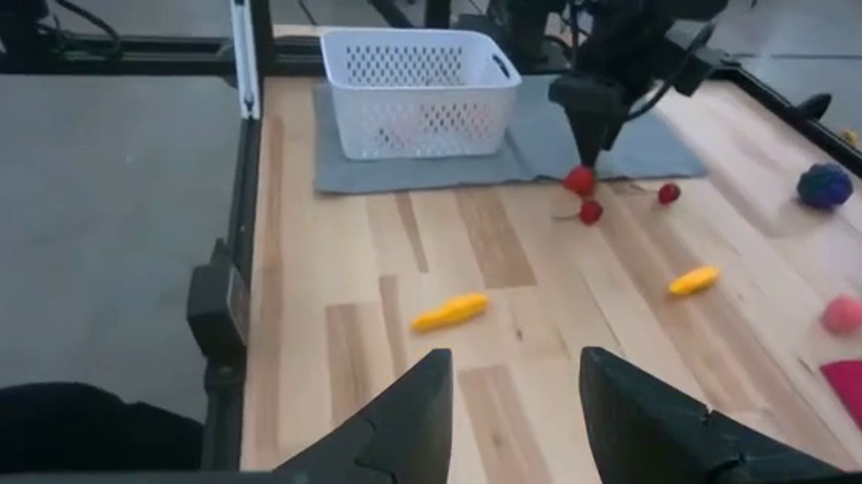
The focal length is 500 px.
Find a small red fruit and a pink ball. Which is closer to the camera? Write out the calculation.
Small red fruit: at (580, 179), depth ≈ 52.0 cm
Pink ball: at (847, 310), depth ≈ 42.0 cm
Compare the depths: 42.0 < 52.0
Answer: pink ball
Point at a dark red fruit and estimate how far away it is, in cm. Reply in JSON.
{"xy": [589, 213], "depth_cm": 48.8}
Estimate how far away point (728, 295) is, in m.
0.447
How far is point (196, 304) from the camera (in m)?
0.301
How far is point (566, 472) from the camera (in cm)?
31.2
